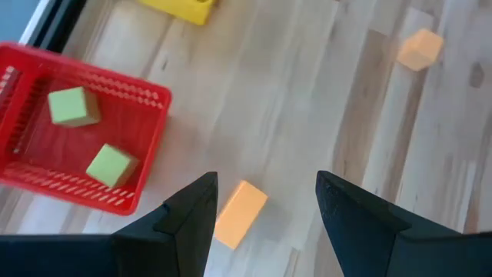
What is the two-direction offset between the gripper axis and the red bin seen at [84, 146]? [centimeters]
To line the gripper up with the red bin seen at [84, 146] in its own frame, it should move 18.1 centimetres to the left and 3.8 centimetres down.
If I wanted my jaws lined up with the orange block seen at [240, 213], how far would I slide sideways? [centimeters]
Laterally, the orange block seen at [240, 213] lies away from the gripper tips by 1.8 centimetres to the left.
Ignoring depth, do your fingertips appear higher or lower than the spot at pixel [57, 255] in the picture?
In the picture, the fingertips appear higher than the spot at pixel [57, 255].
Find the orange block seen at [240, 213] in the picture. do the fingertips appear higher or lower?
In the picture, the fingertips appear higher than the orange block seen at [240, 213].
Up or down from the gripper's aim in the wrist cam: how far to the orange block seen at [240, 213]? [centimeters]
Looking through the wrist camera, the vertical separation between the gripper's forward line and the orange block seen at [240, 213] is 9.2 centimetres down.
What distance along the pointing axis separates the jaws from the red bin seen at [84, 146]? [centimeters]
Ignoring sideways offset, the red bin seen at [84, 146] is ahead of the fingertips along the gripper's axis by 14.4 centimetres.
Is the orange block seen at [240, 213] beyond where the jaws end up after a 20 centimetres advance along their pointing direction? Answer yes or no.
No.
